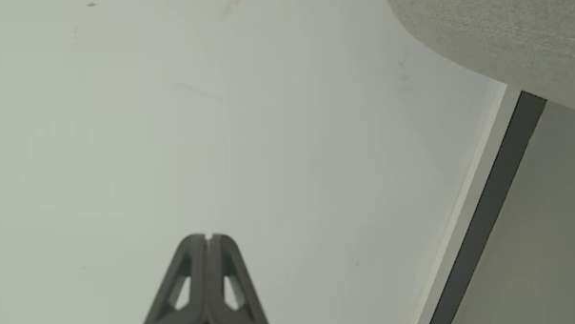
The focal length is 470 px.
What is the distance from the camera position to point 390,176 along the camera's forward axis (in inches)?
26.74

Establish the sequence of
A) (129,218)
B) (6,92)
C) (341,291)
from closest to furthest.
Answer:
(6,92) → (129,218) → (341,291)

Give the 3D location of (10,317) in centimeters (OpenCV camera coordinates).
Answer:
(-41.9, 23.3, 63.4)

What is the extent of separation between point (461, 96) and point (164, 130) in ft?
1.27

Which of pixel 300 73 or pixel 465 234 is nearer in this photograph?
pixel 300 73

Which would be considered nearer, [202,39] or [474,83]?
[202,39]

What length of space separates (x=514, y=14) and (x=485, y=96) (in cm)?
41.6

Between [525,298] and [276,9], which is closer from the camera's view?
[276,9]

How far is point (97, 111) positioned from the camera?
1.862ft

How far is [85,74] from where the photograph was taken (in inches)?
21.71

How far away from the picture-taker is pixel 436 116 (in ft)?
2.17

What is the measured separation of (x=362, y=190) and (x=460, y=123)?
152mm

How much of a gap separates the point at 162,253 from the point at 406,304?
1.304 feet

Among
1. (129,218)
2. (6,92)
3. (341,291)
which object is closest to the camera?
(6,92)

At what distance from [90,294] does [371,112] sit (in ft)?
1.56

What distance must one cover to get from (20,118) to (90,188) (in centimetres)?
12.2

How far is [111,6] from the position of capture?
53.4cm

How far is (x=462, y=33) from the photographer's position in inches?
13.38

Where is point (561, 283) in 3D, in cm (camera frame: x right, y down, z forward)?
(34.6, 15.7, 63.9)

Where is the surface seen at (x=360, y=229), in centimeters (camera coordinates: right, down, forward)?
(10.1, 9.8, 69.8)

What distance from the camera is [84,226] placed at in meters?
0.61

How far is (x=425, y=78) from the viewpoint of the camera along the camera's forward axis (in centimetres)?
64.1

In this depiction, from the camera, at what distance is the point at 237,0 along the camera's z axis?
0.56 meters
